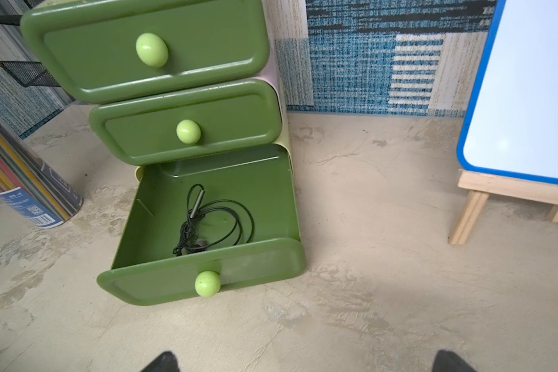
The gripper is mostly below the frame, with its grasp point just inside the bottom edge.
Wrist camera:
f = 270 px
Along the tool axis, the bottom drawer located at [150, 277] sits beyond the tool tip by 144 millimetres.
Measured left/right from the fingertips, the bottom drawer sits 155 millimetres to the left.
